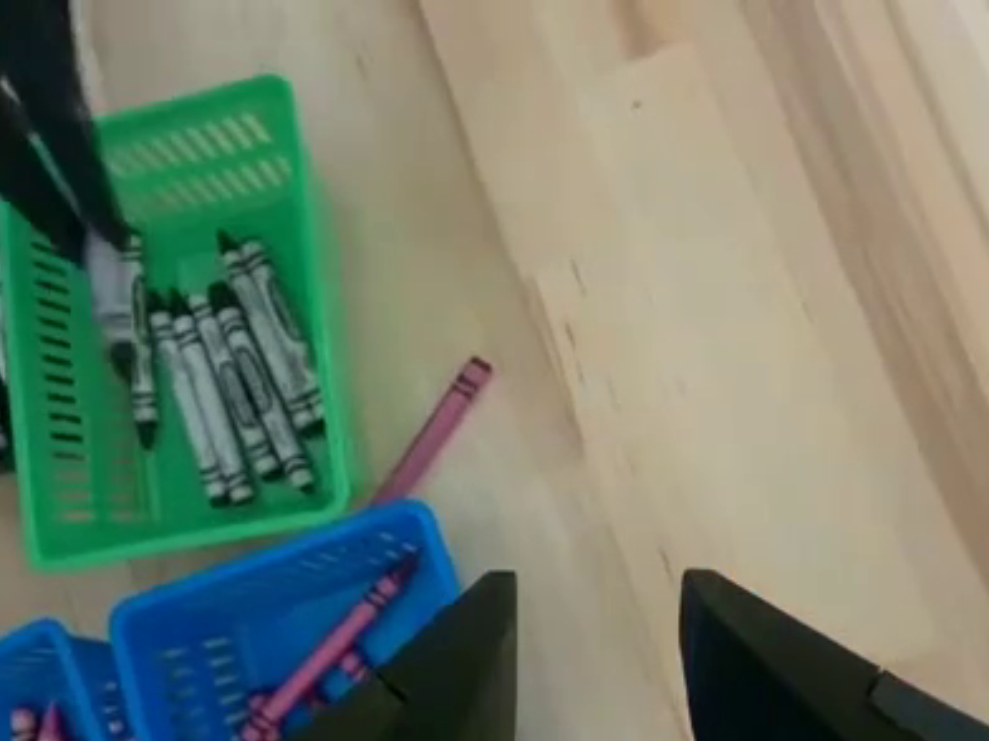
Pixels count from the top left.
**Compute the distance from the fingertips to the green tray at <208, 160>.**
Approx. 26.2 cm.

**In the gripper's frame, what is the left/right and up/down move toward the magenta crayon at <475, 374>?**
Left: 3.0 cm; down: 2.2 cm.

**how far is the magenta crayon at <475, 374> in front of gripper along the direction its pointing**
Approx. 20.0 cm.

